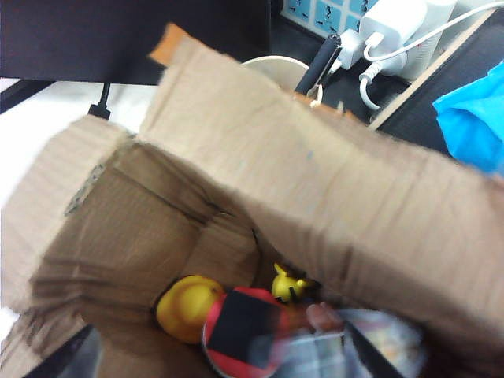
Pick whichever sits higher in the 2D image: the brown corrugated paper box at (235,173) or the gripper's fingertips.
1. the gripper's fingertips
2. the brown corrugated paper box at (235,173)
2
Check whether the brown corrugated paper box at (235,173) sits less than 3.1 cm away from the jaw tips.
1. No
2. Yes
1
